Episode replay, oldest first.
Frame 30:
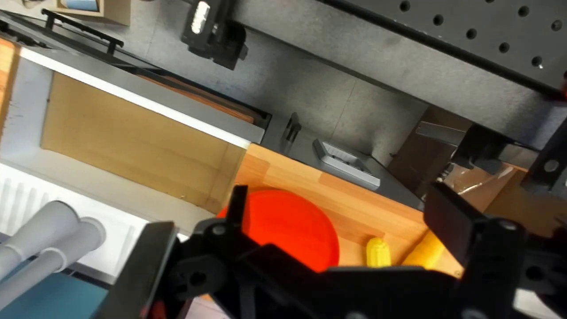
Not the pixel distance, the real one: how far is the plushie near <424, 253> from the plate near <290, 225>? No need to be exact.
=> Around 188 mm
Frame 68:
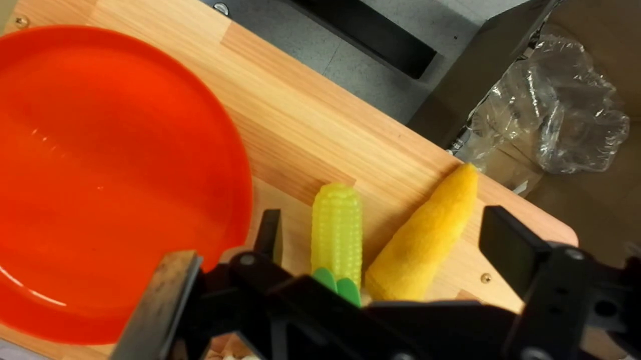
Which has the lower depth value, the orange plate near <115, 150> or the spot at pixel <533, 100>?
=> The orange plate near <115, 150>
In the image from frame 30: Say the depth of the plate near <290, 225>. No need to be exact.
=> Around 462 mm
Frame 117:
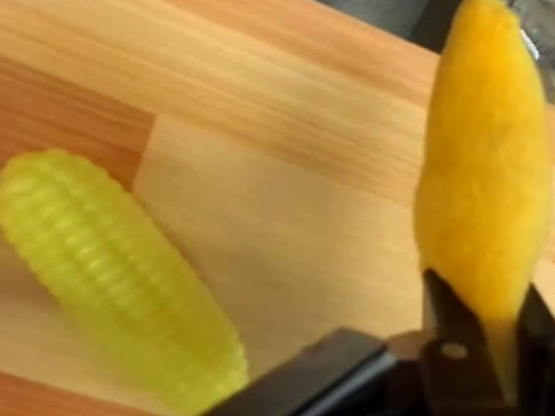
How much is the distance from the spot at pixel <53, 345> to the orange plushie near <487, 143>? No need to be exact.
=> Around 156 mm
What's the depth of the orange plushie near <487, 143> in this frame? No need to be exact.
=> Around 148 mm
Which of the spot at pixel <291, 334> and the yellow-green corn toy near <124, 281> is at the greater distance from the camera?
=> The spot at pixel <291, 334>
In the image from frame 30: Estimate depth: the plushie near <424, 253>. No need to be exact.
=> Around 446 mm
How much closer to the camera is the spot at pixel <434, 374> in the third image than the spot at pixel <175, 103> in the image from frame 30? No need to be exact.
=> 419 mm
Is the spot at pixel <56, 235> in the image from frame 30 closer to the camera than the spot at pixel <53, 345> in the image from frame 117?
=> No
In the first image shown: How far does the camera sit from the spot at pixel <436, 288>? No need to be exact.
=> Around 81 mm
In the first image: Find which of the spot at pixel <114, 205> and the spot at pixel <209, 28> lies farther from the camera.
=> The spot at pixel <114, 205>
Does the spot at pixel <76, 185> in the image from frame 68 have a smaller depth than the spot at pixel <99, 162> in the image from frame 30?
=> Yes
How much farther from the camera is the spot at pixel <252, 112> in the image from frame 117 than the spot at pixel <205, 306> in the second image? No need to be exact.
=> 129 mm
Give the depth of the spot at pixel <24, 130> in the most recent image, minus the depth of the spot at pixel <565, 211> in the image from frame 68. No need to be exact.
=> -545 mm
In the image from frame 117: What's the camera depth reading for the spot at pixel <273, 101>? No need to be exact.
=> Around 226 mm
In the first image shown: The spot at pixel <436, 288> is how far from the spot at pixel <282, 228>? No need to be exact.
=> Around 389 mm
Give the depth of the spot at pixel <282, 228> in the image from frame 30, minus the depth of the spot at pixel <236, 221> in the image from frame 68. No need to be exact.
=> 230 mm
